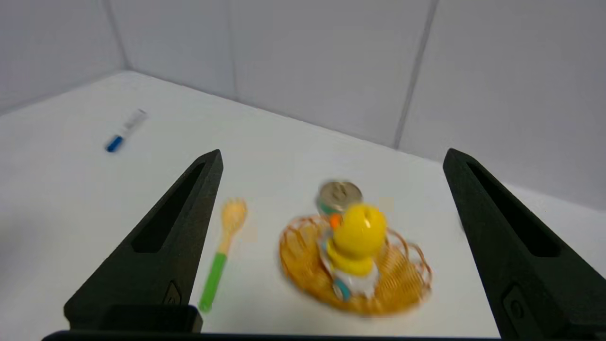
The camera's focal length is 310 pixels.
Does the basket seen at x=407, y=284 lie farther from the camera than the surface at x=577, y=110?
No
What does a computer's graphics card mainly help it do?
Draw images on the screen
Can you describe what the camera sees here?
A white table stands against pale grey panels, with a woven basket holding a yellow toy and other small items. A utensil with a green handle lies to the left of the basket, and a small item with a blue end is farther back. Two dark gripper fingers frame the view on either side.
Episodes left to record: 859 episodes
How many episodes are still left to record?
There are 859 episodes left to record.
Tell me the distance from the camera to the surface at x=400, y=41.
51 cm
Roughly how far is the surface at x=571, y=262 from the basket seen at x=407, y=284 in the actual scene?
31 cm
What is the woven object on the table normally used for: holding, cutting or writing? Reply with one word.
Holding
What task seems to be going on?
Picking up or placing tabletop objects
